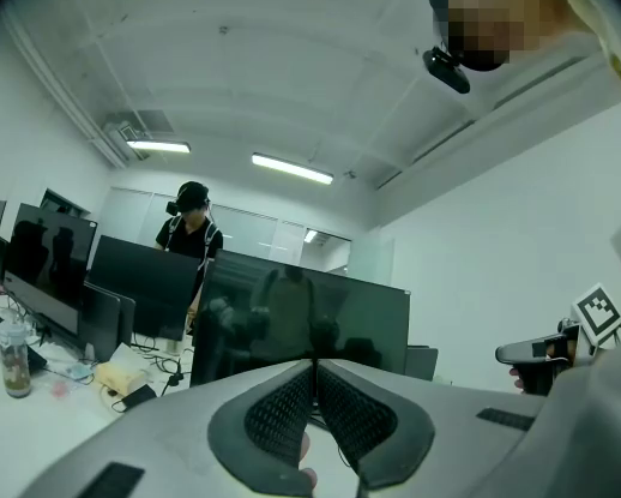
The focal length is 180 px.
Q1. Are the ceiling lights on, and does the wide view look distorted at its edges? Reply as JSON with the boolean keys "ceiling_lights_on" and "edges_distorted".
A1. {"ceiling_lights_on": true, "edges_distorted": true}

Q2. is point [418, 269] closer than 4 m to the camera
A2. yep

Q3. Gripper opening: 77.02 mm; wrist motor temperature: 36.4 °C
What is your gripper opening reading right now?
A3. My gripper opening reads 77.02 mm.

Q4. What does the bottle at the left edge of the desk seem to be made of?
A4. Clear plastic or glass

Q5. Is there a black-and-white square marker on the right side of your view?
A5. Yes, there is a black-and-white square marker on the right.

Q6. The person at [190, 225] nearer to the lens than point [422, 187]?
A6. yep

